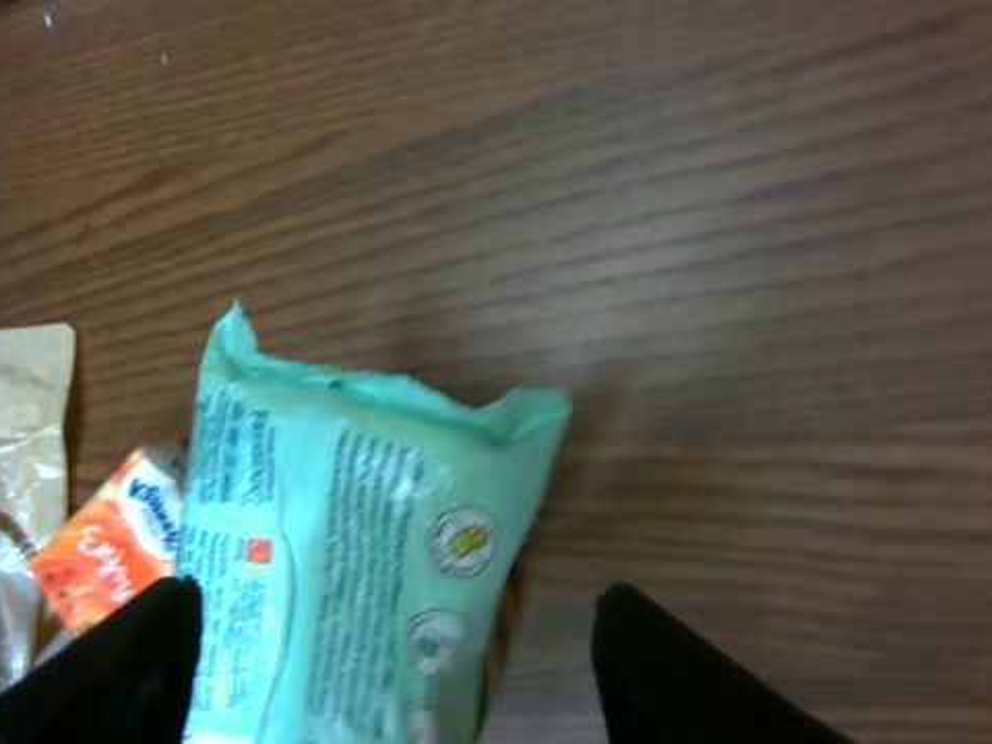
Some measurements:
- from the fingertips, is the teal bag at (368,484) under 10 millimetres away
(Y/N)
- N.
